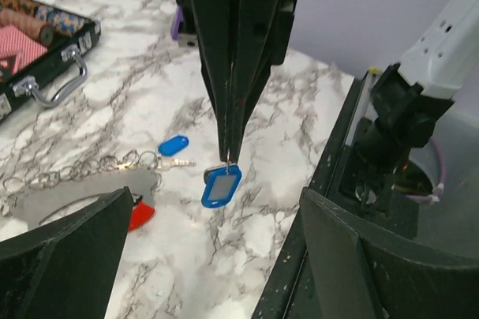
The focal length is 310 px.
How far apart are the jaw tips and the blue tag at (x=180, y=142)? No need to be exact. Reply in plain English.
Distance from the fingertips to the blue tag at (x=180, y=142): 11 inches.
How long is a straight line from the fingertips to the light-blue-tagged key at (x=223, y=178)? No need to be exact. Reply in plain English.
The separation between the fingertips and the light-blue-tagged key at (x=223, y=178) measures 2 inches.
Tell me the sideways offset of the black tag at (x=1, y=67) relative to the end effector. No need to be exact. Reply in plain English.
Relative to the jaws, the side-to-side position of the black tag at (x=1, y=67) is 12 inches to the left.
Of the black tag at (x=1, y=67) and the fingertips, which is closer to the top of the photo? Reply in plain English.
The black tag at (x=1, y=67) is nearer the top of the photo than the fingertips.
